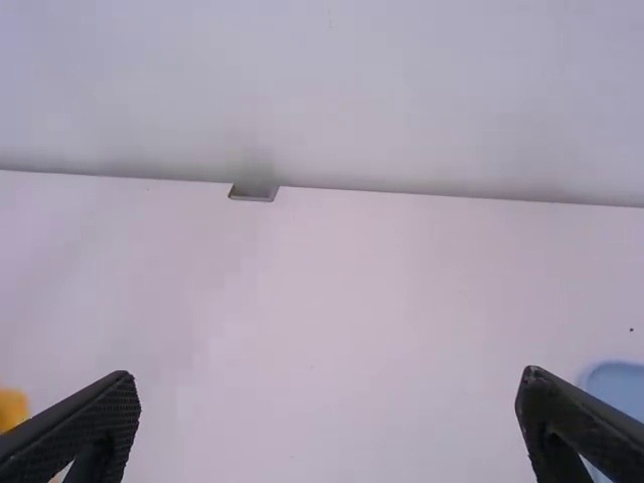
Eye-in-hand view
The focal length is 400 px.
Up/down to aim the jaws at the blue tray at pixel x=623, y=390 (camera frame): down
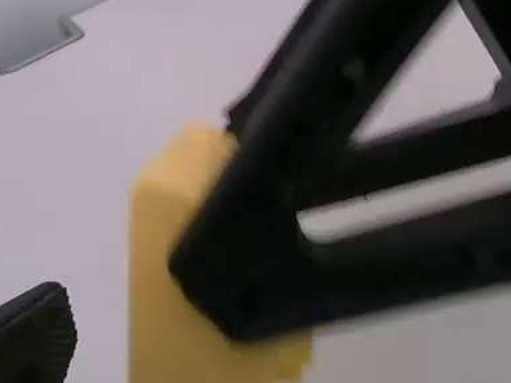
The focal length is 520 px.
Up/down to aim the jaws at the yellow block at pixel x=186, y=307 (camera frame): up
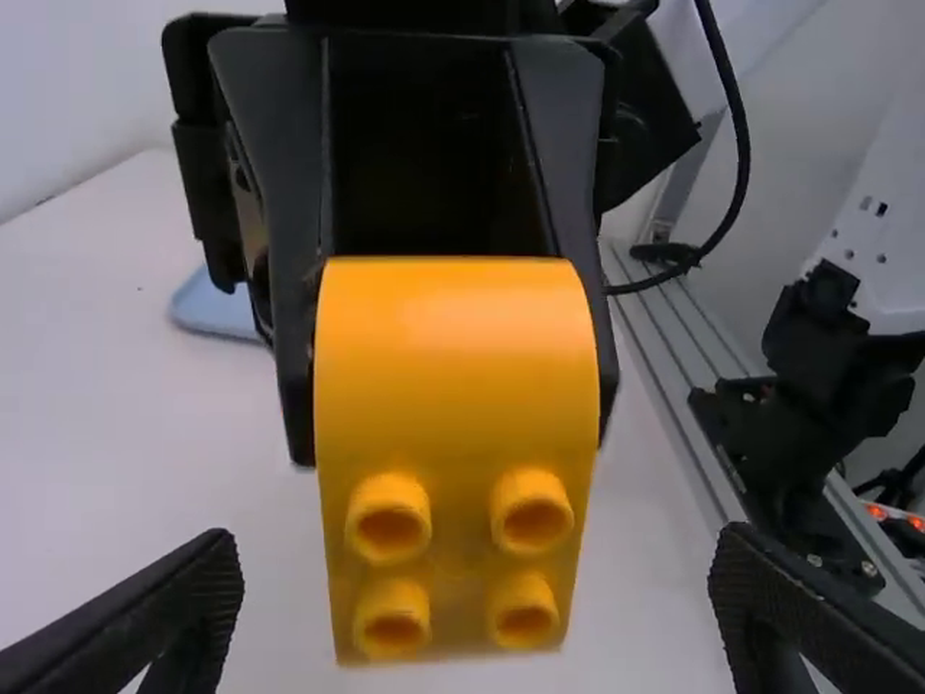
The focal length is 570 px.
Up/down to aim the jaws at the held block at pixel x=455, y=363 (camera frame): up
